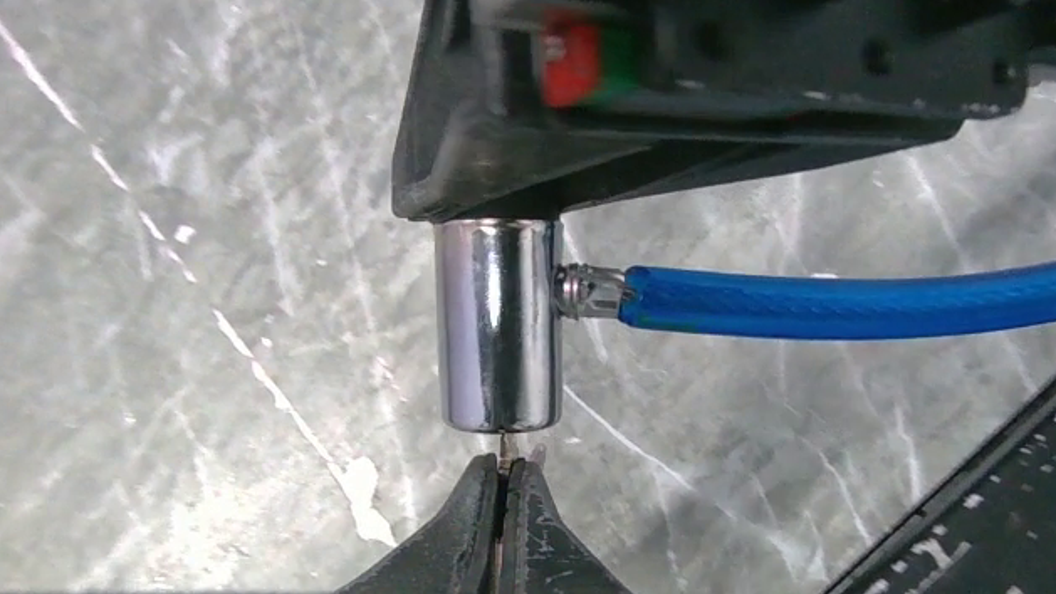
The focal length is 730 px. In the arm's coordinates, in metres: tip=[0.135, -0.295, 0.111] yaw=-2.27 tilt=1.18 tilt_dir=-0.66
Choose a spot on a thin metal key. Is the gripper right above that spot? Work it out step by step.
Thin metal key: at (504, 460)
Spot straight below the gripper: (547, 522)
Gap right in the picture ≈ -0.001 m
Gap up in the picture ≈ -0.001 m
Picture right, in the arm's axes = (cos(yaw), sin(yaw)) = (cos(-2.27), sin(-2.27)) = (-0.644, -0.765)
Picture up, in the arm's axes = (-sin(yaw), cos(yaw)) = (0.765, -0.644)
Move = gap right × picture right + gap up × picture up = -0.001 × (-0.644, -0.765) + (-0.001) × (0.765, -0.644) = (0.000, 0.001) m
Goal = tip + move = (0.135, -0.295) + (0.000, 0.001) = (0.135, -0.294) m
Length of the move = √(0.000² + 0.001²) = 0.001 m
Lined up (within 0.02 m)? 0.001 < 0.02, so yes
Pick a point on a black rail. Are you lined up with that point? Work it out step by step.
Black rail: at (1041, 485)
Spot straight below the gripper: (547, 522)
Gap right in the picture ≈ 0.157 m
Gap up in the picture ≈ 0.011 m
Picture right, in the arm's axes = (cos(yaw), sin(yaw)) = (cos(-2.27), sin(-2.27)) = (-0.644, -0.765)
Picture up, in the arm's axes = (-sin(yaw), cos(yaw)) = (0.765, -0.644)
Move = gap right × picture right + gap up × picture up = 0.157 × (-0.644, -0.765) + 0.011 × (0.765, -0.644) = (-0.093, -0.127) m
Goal = tip + move = (0.135, -0.295) + (-0.093, -0.127) = (0.042, -0.422) m
Length of the move = √((-0.093)² + (-0.127)²) = 0.157 m
Lined up (within 0.02 m)? 0.157 ≥ 0.02, so no
